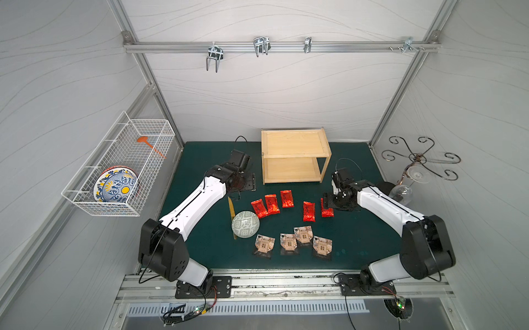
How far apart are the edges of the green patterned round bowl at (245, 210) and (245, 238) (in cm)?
11.8
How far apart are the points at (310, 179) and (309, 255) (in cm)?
37.1
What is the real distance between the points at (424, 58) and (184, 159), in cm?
129.3
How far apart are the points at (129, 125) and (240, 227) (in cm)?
60.0
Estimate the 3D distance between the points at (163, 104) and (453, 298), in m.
1.480
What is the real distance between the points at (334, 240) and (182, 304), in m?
0.636
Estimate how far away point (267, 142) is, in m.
0.956
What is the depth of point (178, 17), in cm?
77.3
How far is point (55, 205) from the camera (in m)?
0.530
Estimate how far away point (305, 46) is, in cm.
79.0
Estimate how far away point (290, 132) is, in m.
0.998
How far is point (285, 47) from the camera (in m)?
0.814
